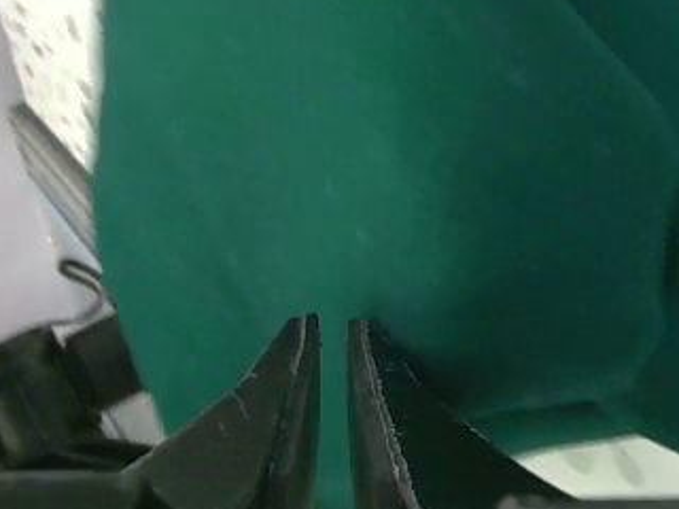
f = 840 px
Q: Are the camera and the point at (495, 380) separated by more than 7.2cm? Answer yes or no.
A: yes
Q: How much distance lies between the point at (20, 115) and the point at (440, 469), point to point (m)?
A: 0.731m
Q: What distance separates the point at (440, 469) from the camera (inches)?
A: 3.2in
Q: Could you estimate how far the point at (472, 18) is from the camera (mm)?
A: 136mm
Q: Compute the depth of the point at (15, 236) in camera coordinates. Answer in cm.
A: 82.6cm
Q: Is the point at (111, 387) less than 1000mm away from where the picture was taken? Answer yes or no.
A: yes
